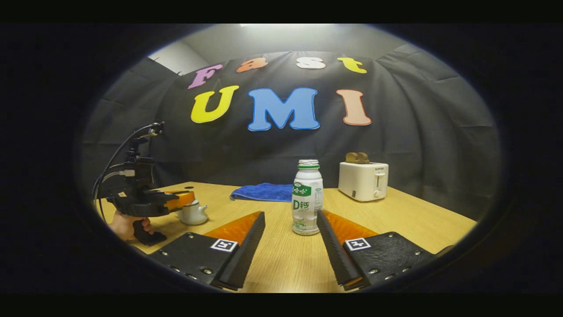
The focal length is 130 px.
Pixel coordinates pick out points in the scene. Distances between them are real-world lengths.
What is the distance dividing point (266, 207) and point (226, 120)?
1.848 feet

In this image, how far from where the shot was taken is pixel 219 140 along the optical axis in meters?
0.666

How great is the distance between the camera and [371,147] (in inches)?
23.67

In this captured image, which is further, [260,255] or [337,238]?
[260,255]

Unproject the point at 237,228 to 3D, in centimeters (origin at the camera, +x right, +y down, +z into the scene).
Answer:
(-4.0, 6.0, 10.2)

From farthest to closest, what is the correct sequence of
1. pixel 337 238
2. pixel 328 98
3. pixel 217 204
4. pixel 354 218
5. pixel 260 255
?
pixel 328 98, pixel 217 204, pixel 354 218, pixel 260 255, pixel 337 238

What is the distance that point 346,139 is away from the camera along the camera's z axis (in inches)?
23.91

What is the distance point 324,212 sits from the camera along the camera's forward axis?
5.46 inches

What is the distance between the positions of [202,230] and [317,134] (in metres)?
0.635

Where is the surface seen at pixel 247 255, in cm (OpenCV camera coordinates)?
(-2.6, 7.4, 7.7)

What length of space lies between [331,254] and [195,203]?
0.287 meters

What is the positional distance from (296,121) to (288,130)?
65 mm

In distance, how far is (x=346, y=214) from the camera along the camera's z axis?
0.313 m

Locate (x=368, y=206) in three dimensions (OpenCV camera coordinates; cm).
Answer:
(28.4, 13.9, 34.4)

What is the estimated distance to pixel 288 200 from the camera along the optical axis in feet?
1.489

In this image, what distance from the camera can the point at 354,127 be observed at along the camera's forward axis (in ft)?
1.940

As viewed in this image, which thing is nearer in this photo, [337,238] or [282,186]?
[337,238]

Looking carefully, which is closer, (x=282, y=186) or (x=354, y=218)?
(x=354, y=218)

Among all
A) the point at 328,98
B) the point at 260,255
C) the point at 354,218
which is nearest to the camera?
the point at 260,255

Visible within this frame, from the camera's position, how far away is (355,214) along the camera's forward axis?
0.304m

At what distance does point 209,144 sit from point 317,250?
0.762 m

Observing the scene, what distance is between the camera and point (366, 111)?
1.851ft

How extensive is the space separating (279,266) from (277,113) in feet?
2.201
